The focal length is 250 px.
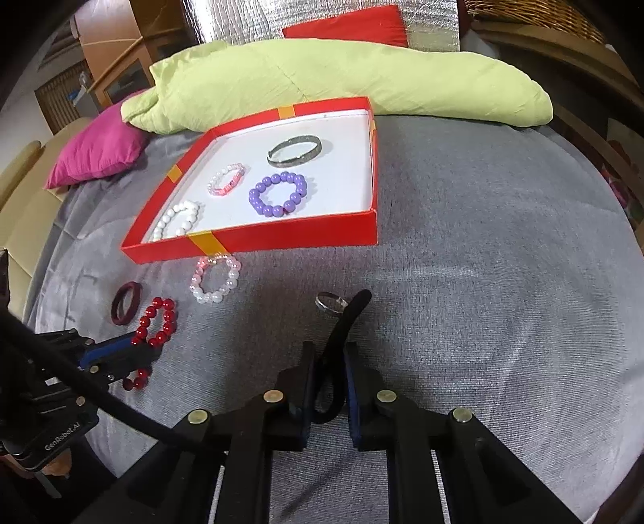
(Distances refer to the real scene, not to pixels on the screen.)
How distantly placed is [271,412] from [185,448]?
0.03m

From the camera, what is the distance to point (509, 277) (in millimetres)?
135

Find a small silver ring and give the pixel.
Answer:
(330,302)

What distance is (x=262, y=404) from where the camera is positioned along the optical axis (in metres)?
0.07

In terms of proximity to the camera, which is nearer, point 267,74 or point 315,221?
point 315,221

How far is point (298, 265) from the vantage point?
0.556ft

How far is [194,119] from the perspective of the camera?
33.4 centimetres

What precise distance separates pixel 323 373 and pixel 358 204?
0.13 m

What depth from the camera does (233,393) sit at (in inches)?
5.15

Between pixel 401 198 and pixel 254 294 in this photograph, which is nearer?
pixel 254 294

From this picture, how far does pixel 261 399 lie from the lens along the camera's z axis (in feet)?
0.25

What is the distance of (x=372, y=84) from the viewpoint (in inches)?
10.33

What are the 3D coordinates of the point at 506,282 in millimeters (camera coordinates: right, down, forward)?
(120, -1, 134)

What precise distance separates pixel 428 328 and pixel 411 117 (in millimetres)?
315

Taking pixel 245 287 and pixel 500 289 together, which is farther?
pixel 245 287

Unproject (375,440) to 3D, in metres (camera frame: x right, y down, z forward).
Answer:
(0.016, 0.050, 0.067)

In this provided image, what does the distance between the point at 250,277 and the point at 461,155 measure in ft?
0.83

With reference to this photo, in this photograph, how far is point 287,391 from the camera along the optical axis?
85 millimetres
